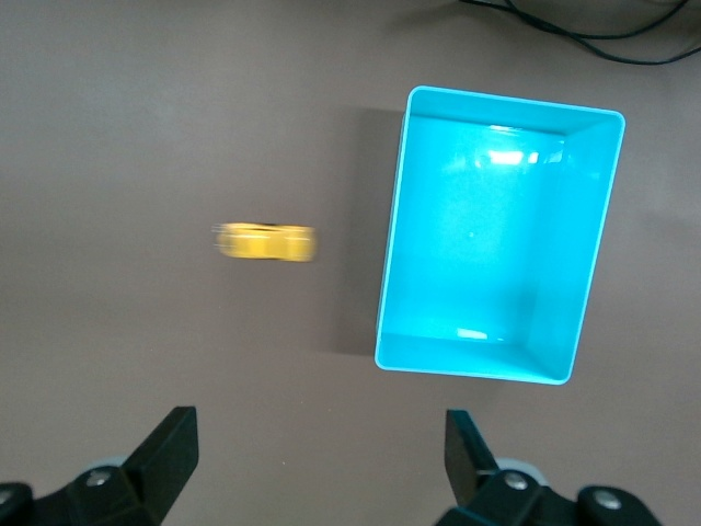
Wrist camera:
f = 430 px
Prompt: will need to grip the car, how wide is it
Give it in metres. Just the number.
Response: 0.047

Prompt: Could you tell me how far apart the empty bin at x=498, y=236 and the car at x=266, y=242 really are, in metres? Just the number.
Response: 0.313

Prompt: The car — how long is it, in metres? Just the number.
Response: 0.136

